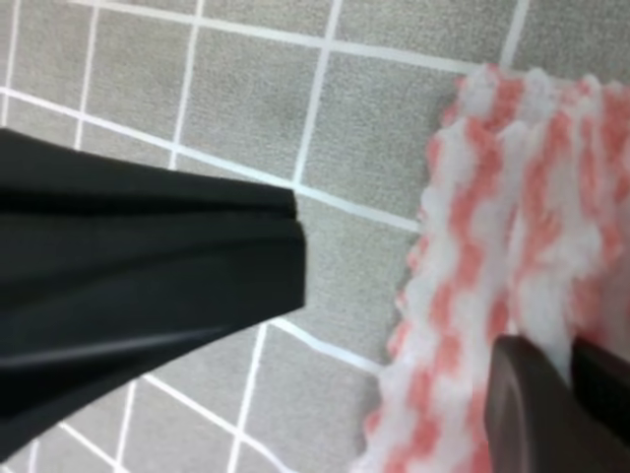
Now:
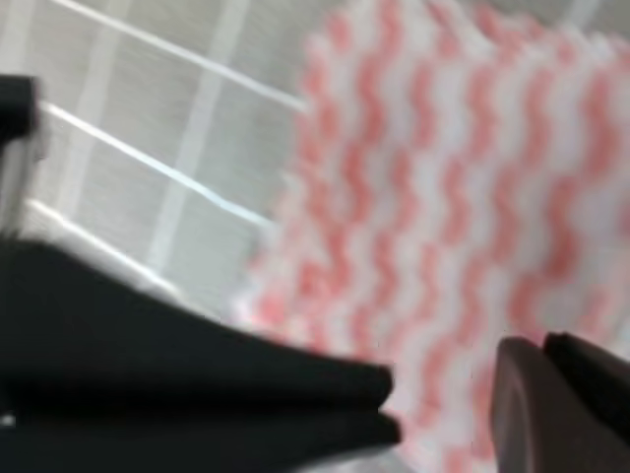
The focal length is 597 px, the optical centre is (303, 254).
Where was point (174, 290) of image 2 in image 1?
[267, 457]
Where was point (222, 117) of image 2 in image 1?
[320, 247]
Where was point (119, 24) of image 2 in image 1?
[200, 153]
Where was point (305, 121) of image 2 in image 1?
[425, 247]
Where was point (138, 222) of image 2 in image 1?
[222, 373]
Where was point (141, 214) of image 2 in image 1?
[226, 363]
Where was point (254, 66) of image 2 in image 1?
[356, 187]
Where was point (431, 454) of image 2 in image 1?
out of view
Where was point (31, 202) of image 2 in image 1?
hidden
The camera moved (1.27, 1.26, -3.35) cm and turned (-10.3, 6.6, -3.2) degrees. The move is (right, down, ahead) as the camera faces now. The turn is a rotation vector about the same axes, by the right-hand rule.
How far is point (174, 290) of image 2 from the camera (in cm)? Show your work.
In image 1: (267, 457)
Lens distortion: small
Without the rotation = (267, 457) rotated by (10.3, -6.6, 3.2) degrees = (192, 341)
Disparity in y = 341 − 290 = 51 px
Pixels from centre = 341 − 254 = 87 px
Depth = (focal length × move down − pixels from centre × move ahead) / disparity = (597 × 1.26 − 87 × (-3.35)) / 51 = (752.22 − (-291.45)) / 51 = 1043.67 / 51 = 20.5 cm
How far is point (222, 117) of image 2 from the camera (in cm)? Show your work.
In image 1: (320, 247)
Lens distortion: small
Without the rotation = (320, 247) rotated by (10.3, -6.6, 3.2) degrees = (254, 137)
Disparity in x = 254 − 222 = 32 px
Pixels from centre = 254 − 303 = -49 px
Depth = (focal length × move right − pixels from centre × move ahead) / disparity = (597 × 1.27 − (-49) × (-3.35)) / 32 = (758.19 − 164.15) / 32 = 594.04 / 32 = 18.6 cm
